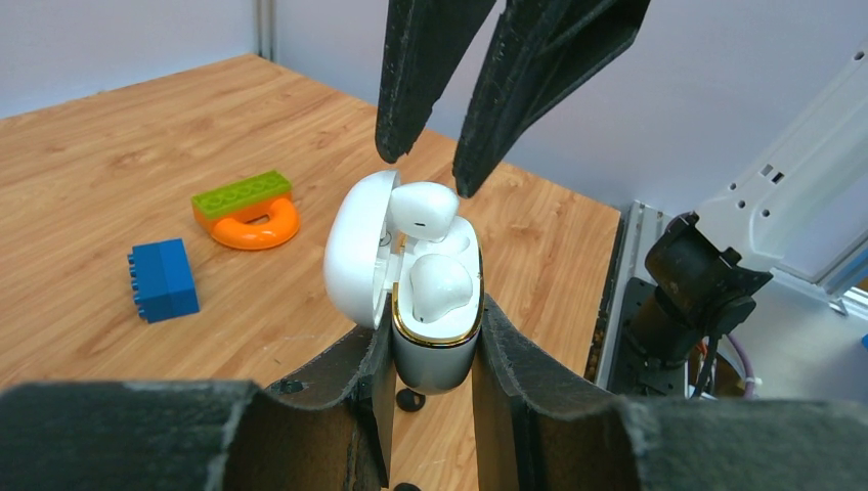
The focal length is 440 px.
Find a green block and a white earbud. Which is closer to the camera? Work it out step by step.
Green block: pixel (248, 191), depth ≈ 46.2 cm
White earbud: pixel (441, 281), depth ≈ 10.3 cm
Comparison: 10.3 < 46.2
Answer: white earbud
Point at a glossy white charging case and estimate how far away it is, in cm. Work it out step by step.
Position in the image: (372, 255)
Endpoints: (344, 199), (474, 344)
Span in pixels = √((474 - 344)² + (344 - 199)²) = 195 px
Physical span ≈ 4.7 cm
Distance = focal length · physical span / span in pixels = 440 · 4.7 / 195 = 10.6 cm
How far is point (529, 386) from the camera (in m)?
0.078
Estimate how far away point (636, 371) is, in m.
0.433
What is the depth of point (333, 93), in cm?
75.2
